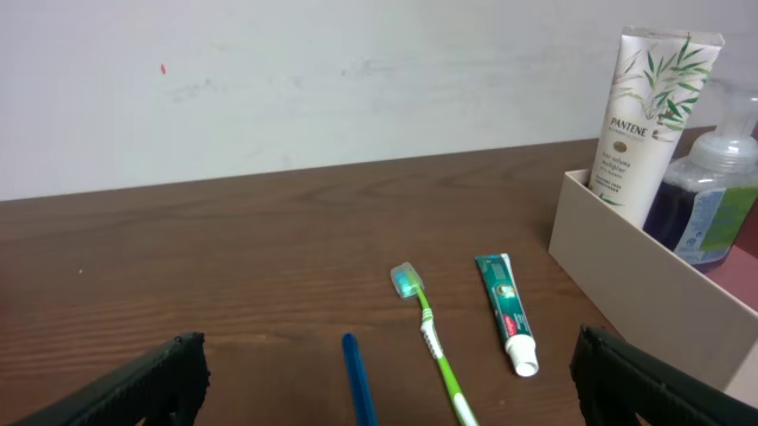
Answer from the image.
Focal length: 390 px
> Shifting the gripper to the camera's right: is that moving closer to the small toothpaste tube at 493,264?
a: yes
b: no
a: yes
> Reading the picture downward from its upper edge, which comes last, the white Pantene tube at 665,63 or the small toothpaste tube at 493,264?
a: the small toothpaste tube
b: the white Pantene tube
a: the small toothpaste tube
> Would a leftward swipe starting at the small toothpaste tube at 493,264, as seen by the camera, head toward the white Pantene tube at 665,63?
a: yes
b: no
b: no
